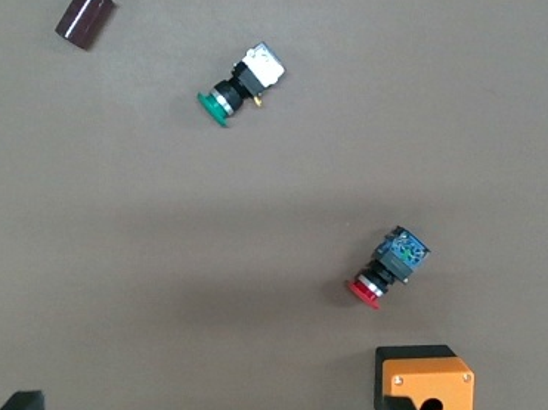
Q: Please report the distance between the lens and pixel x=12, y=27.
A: 20 in.
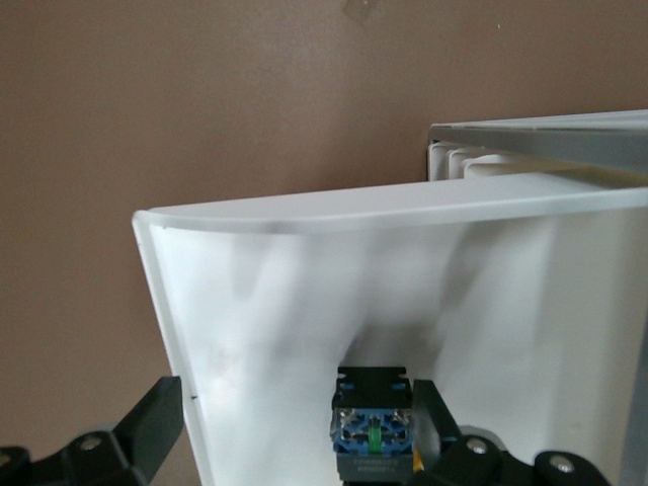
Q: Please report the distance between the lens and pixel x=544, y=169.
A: 6 in.
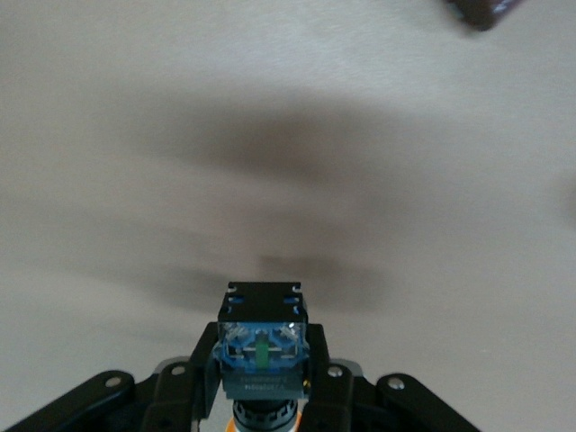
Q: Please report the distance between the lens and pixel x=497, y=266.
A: 7 in.
